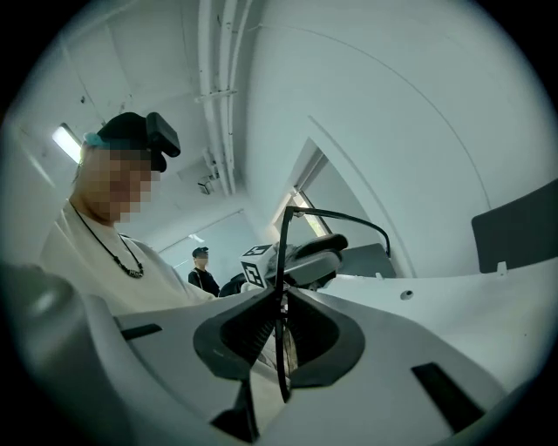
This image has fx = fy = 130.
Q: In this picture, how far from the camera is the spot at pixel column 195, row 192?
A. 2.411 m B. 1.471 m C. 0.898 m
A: A. 2.411 m
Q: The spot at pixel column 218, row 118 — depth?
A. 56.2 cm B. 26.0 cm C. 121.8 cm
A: C. 121.8 cm
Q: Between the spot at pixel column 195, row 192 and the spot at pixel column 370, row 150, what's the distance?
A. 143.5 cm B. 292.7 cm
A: B. 292.7 cm
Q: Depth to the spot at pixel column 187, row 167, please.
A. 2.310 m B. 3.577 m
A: A. 2.310 m
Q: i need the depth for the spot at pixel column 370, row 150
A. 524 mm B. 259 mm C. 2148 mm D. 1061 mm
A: A. 524 mm
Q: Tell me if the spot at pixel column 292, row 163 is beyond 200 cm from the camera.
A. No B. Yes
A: A. No
